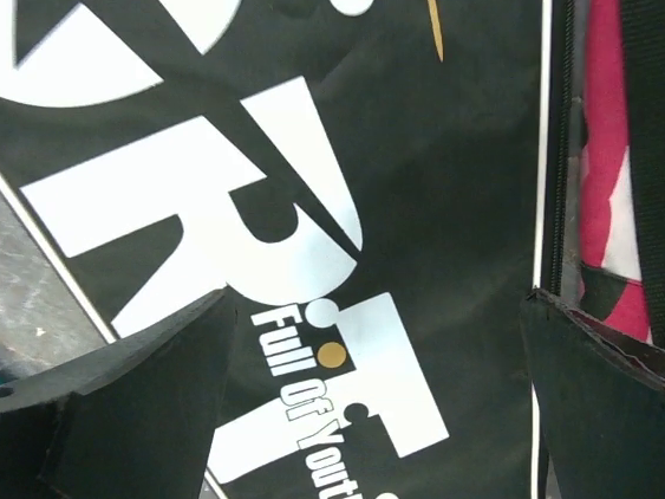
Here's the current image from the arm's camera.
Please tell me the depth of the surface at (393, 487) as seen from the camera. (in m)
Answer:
Approx. 0.243 m.
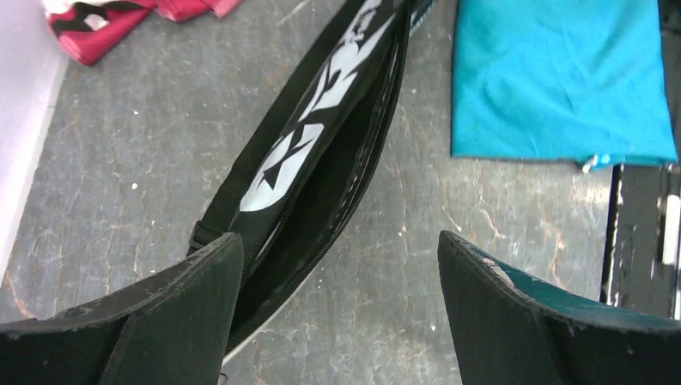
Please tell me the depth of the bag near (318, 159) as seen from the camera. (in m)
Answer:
Approx. 0.250 m.
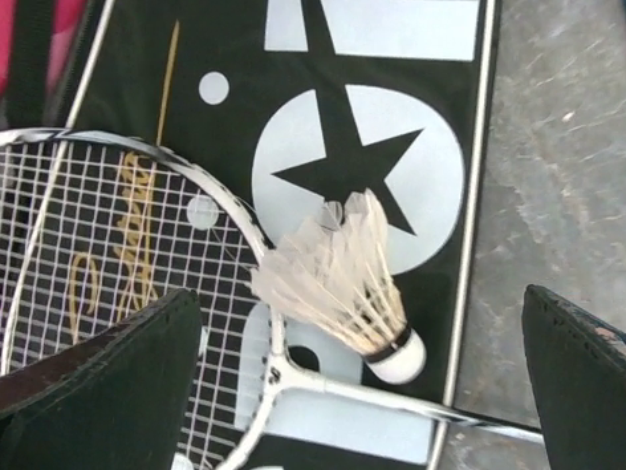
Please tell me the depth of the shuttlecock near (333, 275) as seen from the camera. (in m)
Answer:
Approx. 0.230 m.
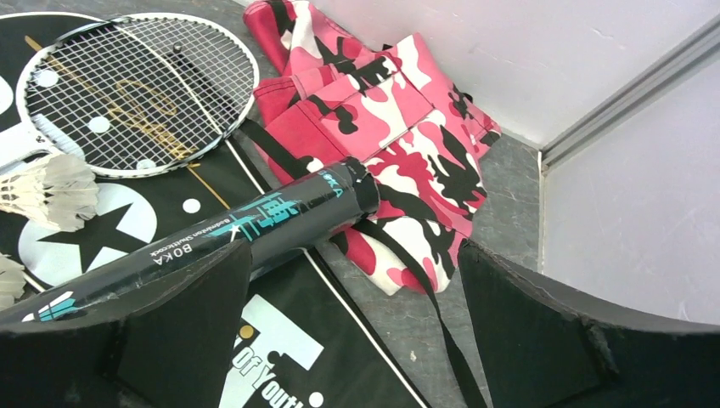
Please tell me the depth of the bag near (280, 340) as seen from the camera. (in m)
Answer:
Approx. 0.338 m.
